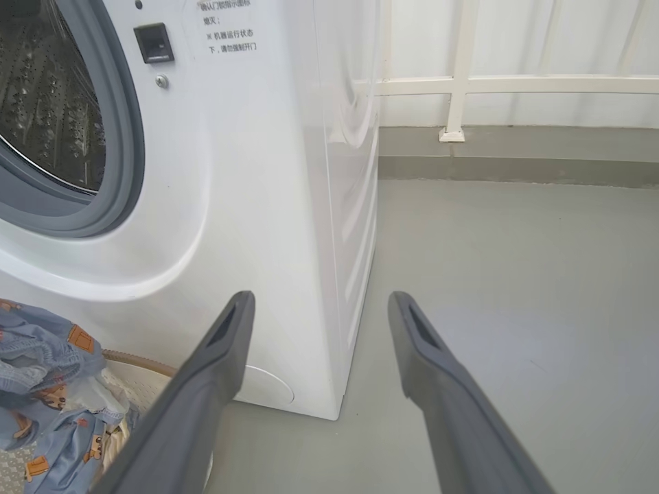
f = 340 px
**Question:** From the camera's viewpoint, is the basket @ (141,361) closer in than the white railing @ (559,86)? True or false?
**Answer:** true

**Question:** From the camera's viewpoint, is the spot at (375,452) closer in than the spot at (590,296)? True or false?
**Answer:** true

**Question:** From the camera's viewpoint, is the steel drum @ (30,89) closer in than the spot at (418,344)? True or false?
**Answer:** false

